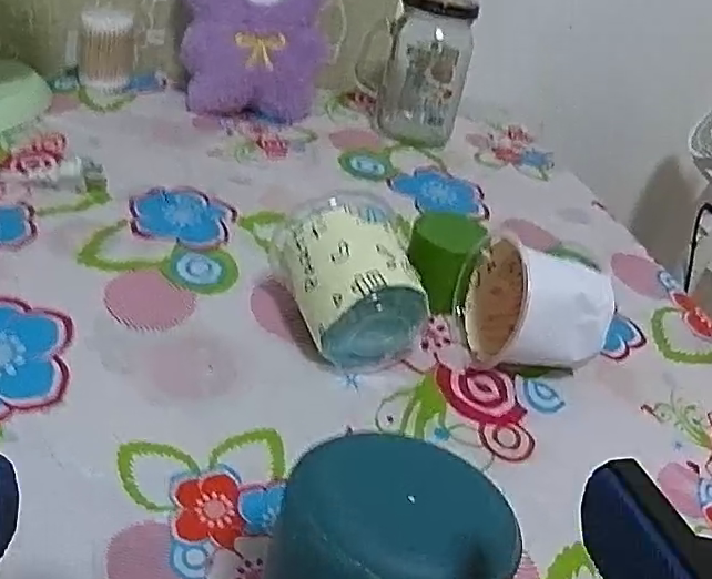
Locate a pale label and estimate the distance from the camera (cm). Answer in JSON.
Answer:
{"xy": [357, 282], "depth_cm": 33.1}

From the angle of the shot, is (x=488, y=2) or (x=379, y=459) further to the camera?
(x=488, y=2)

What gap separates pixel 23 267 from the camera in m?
0.377

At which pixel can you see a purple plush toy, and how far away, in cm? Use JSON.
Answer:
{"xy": [253, 6], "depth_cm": 57.2}

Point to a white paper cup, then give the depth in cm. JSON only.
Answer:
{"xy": [538, 303], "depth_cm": 34.6}

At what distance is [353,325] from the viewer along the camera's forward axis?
13.30 inches

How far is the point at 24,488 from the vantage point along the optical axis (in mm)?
258

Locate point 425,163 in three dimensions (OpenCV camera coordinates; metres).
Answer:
(0.064, -0.114, 0.615)

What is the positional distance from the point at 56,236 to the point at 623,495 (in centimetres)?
39.3

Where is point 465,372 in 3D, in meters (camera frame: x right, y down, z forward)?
(0.062, 0.047, 0.383)

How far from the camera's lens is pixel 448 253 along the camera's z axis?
40.4cm

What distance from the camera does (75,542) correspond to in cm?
24.6

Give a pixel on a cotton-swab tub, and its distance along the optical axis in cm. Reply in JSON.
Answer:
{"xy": [108, 47], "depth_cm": 60.2}

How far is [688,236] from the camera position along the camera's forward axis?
103.1cm

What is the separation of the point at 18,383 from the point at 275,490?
0.138 meters

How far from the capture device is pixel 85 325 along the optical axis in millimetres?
351

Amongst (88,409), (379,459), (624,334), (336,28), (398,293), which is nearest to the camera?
(379,459)

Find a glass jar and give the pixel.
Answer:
(427,67)

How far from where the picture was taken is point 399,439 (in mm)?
184

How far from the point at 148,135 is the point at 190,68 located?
3.60 inches

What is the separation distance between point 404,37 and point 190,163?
233mm

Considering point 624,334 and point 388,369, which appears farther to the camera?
point 624,334

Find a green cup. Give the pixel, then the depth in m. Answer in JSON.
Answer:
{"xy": [445, 258], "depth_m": 0.407}
